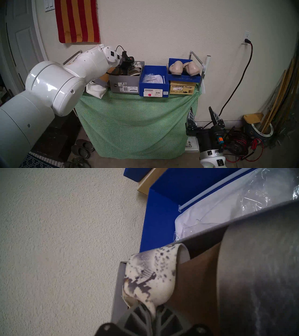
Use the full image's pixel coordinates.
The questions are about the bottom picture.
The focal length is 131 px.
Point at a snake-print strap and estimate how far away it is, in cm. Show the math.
Position in the image: (148, 278)
Edge pixels: (127, 261), (175, 284)
Size in the image = sqrt((175 - 127)^2 + (284 - 261)^2) = 53 px
Physical size: about 4.6 cm
Depth = focal length * physical size / size in the image = 131 * 4.6 / 53 = 11.4 cm
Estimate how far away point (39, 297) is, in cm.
19.3
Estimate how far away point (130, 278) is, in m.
0.109
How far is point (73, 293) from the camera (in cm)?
22.8
